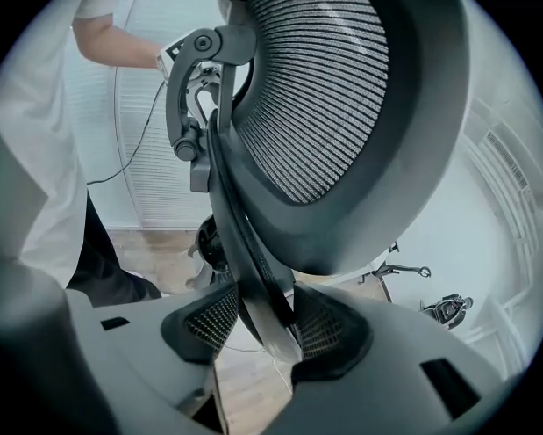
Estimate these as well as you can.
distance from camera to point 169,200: 76.3 centimeters
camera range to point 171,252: 88.8 centimeters
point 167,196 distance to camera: 72.2 centimeters
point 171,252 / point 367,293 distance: 283.4 centimeters
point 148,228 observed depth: 84.0 centimeters
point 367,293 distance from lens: 183.7 centimeters
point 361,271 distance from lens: 94.9 centimeters
